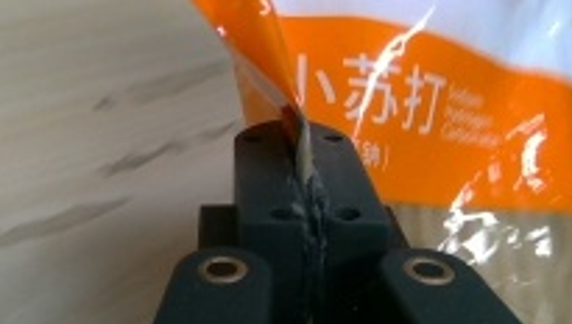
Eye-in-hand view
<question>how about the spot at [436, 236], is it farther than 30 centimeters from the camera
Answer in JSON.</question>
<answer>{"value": false}</answer>
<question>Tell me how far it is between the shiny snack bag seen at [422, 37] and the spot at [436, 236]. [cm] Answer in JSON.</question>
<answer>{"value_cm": 5}</answer>
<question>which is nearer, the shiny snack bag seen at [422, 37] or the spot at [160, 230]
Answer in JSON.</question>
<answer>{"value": "shiny snack bag seen at [422, 37]"}</answer>
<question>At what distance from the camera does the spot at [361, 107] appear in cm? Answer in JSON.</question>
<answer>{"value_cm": 14}</answer>
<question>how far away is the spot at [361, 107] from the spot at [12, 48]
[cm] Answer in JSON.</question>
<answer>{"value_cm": 13}</answer>
